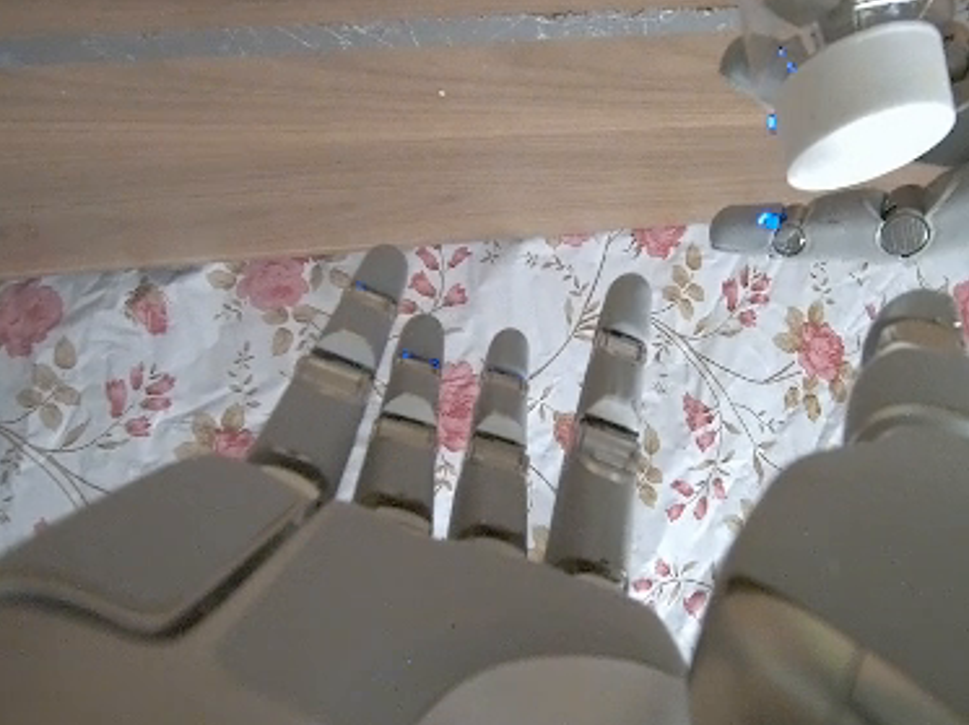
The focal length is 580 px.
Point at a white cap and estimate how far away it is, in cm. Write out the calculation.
Location: (863, 105)
Endpoints: (848, 37), (879, 174)
Apparent span = √((879 - 848)² + (174 - 37)²) = 140 px
Actual span ≈ 3.1 cm
Depth = focal length · actual span / apparent span = 580 · 3.1 / 140 = 12.8 cm
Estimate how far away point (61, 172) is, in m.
0.360
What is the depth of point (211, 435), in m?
0.518
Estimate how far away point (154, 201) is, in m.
0.406
